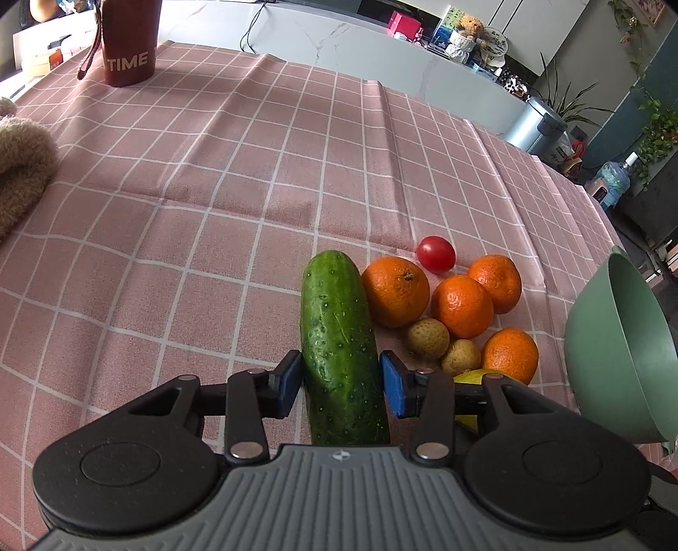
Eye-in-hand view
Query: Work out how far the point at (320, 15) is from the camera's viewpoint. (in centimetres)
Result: 106.4 centimetres
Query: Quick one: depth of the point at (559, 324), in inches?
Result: 10.1 inches
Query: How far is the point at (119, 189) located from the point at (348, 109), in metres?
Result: 0.268 metres
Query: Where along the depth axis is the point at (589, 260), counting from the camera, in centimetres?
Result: 35.3 centimetres
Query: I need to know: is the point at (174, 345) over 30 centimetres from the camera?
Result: no
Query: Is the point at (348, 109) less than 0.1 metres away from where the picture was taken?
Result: no
